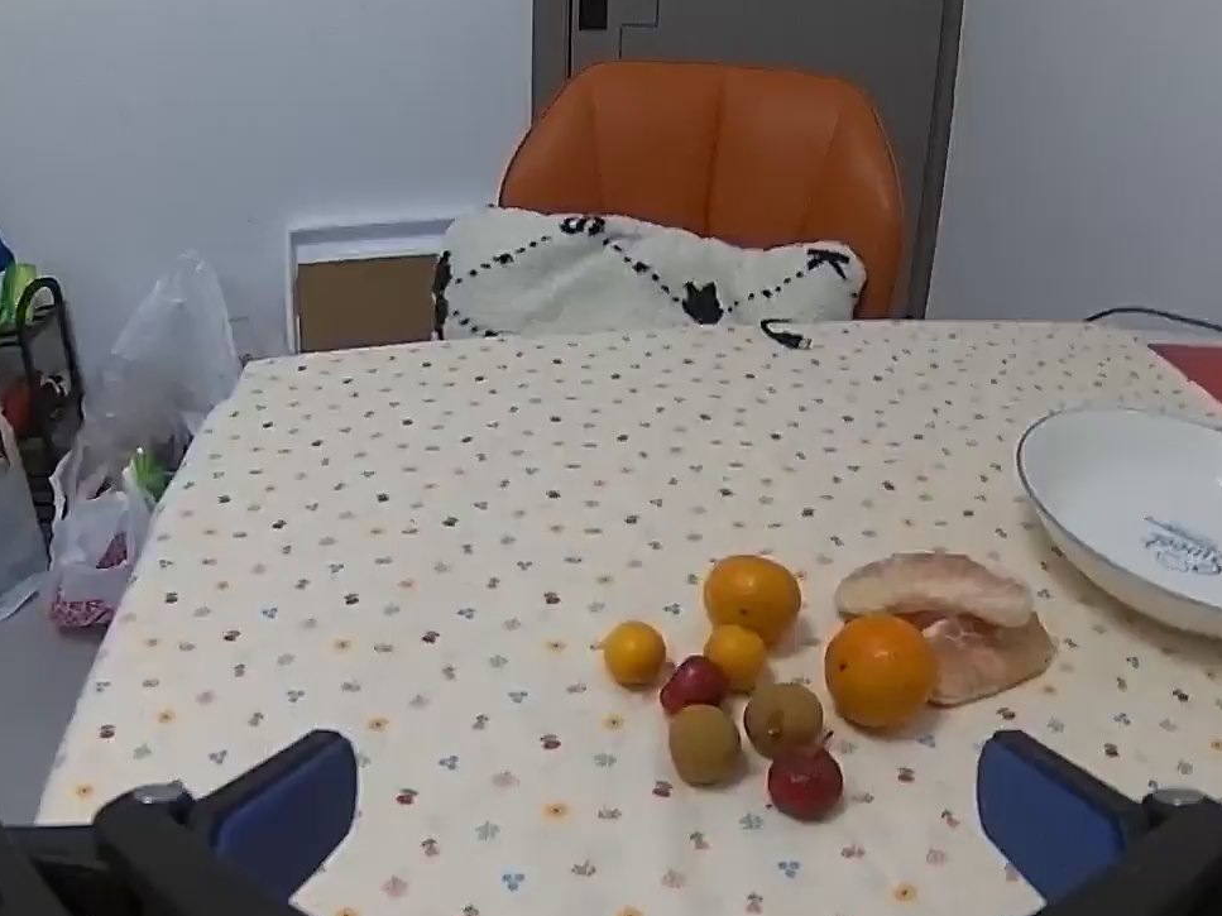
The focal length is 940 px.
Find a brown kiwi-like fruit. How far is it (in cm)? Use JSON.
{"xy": [784, 718], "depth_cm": 32.0}
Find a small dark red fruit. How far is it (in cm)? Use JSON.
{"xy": [805, 780], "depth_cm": 29.9}
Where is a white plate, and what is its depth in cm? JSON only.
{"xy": [1170, 512], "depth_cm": 47.3}
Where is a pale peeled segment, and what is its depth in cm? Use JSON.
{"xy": [981, 620], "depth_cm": 36.8}
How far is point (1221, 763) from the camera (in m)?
0.323
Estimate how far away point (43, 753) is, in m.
1.210
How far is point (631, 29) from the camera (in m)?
1.610
